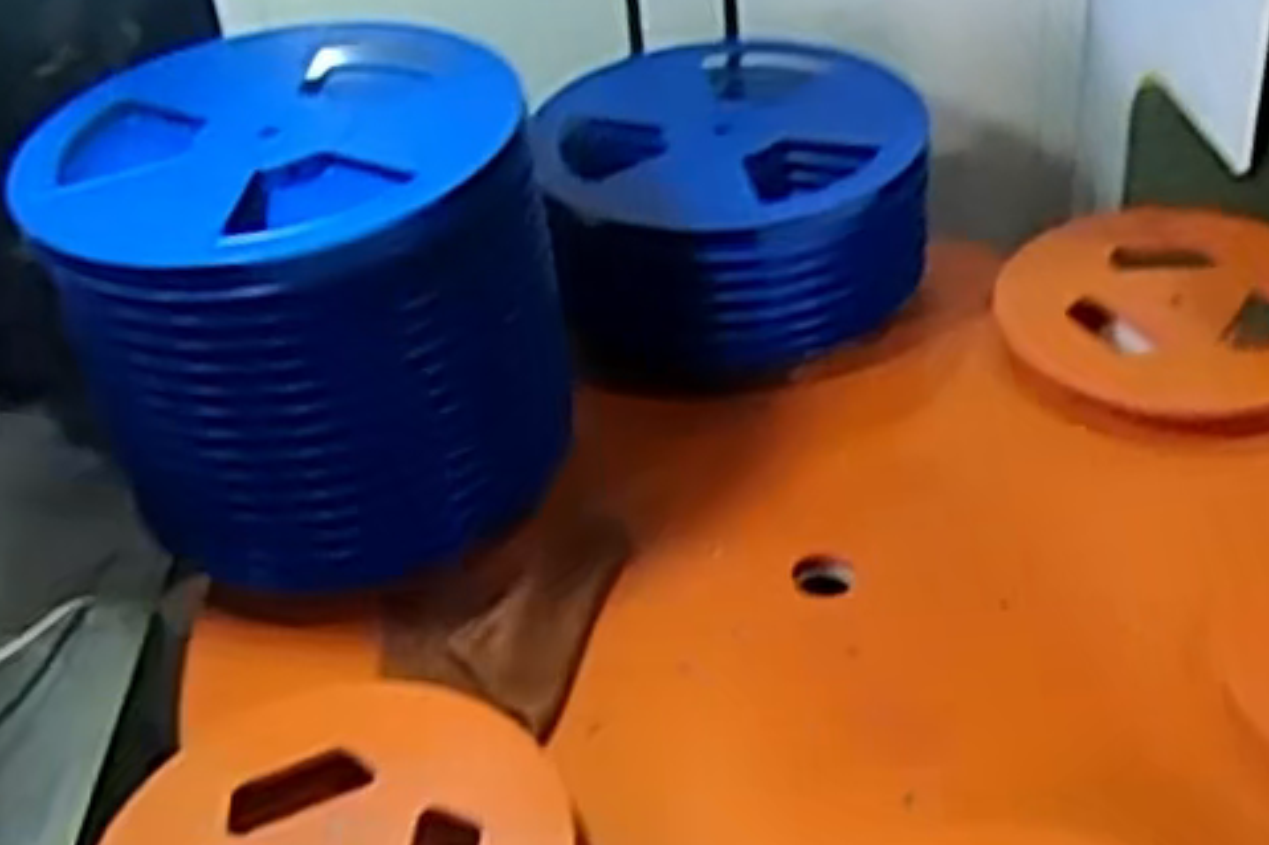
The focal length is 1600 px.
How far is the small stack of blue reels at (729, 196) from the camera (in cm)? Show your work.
Endpoints: (537, 176), (929, 176)
True size ≈ 32.6 cm
Size in the image = 929 - 537 = 392 px
Depth = focal length · true size / size in the image = 1600 · 32.6 / 392 = 133.1 cm
